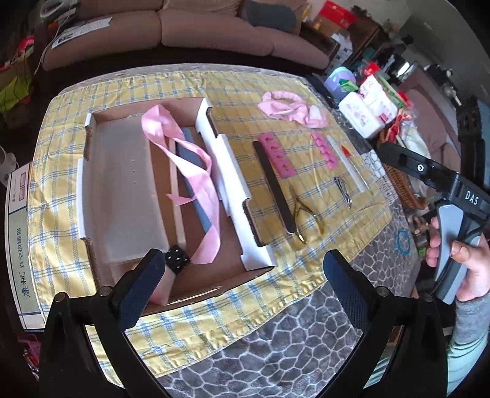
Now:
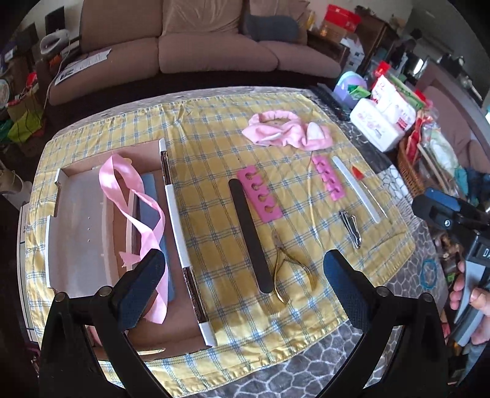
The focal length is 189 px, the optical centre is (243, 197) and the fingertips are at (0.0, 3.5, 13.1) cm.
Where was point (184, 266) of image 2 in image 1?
[247, 197]
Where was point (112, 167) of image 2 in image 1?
[158, 115]
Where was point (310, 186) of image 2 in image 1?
[312, 155]
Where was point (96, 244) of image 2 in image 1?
[141, 187]
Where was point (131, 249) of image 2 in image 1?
[177, 192]
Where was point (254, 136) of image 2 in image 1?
[269, 110]
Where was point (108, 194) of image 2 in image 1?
[153, 140]
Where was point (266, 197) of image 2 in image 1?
[283, 158]
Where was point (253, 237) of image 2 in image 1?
[277, 188]
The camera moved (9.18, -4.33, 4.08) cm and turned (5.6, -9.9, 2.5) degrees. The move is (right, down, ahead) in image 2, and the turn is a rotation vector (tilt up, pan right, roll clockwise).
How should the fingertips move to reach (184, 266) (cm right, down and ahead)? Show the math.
Match in image 1: (247, 197)
Lens distortion: small
Corrected for the turn = (247, 197) rotated by (-5.6, 9.9, -2.5) degrees = (281, 215)
Parallax in x = 281 - 184 = 97 px
Pixels from centre = 281 - 243 = 38 px
Depth = (focal length · move right - pixels from centre · move ahead) / parallax = (189 · 9.18 - 38 · 4.08) / 97 = (1735.02 - 155.04) / 97 = 1579.98 / 97 = 16.3 cm
Right of the camera ≈ -5.5 cm
Down from the camera ≈ 6.5 cm
Offset = (right, down, depth) - fingertips = (-5.5, 6.5, 16.3) - (0.0, 3.5, 13.1) = (-5.5, 3.0, 3.2) cm
Between the fingers? no
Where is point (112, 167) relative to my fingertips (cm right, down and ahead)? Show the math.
Match in image 1: (158, 115)
Lens distortion: too large to triangulate
Depth by eye ≈ 19.9 cm
Right of the camera ≈ -16.9 cm
Down from the camera ≈ -3.8 cm
Offset = (right, down, depth) - fingertips = (-16.9, -3.8, 19.9) - (0.0, 3.5, 13.1) = (-16.9, -7.3, 6.8) cm
Between the fingers? no
